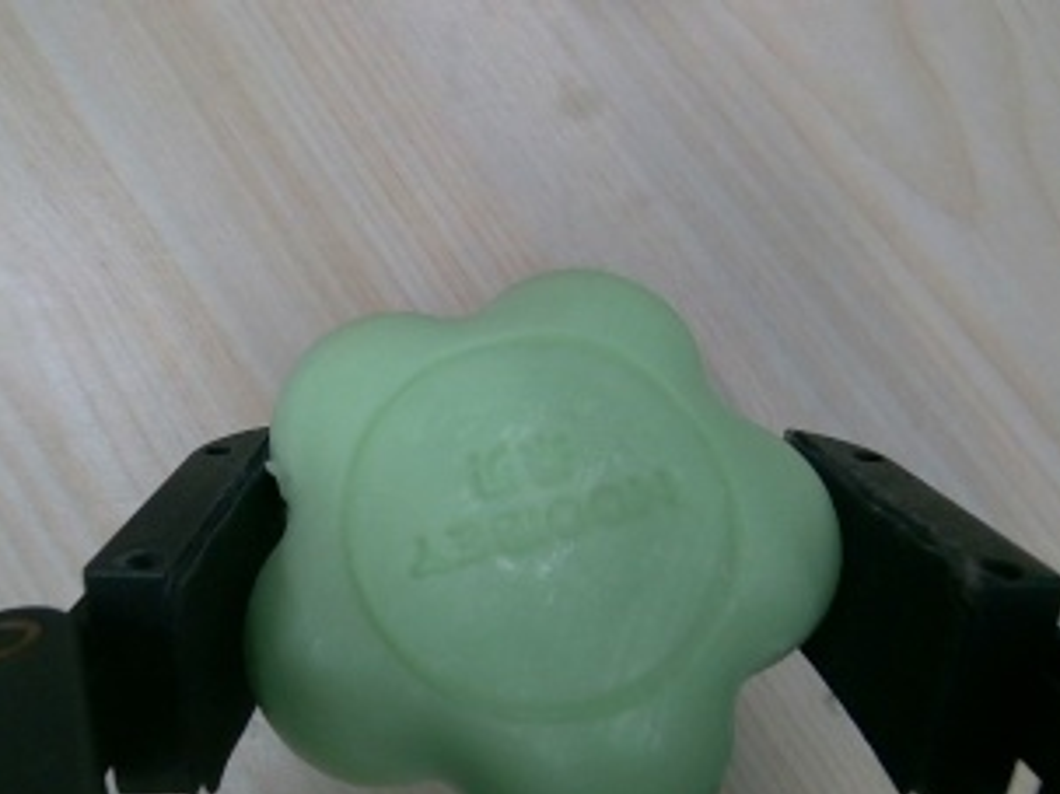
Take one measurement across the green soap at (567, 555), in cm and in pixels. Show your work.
True size ~ 5.5 cm
Edge pixels: (293, 520), (830, 590)
Size in pixels = sqrt((830 - 293)**2 + (590 - 520)**2) = 542 px
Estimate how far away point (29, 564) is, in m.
0.14
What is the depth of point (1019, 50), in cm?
14.8
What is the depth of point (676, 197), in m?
0.14
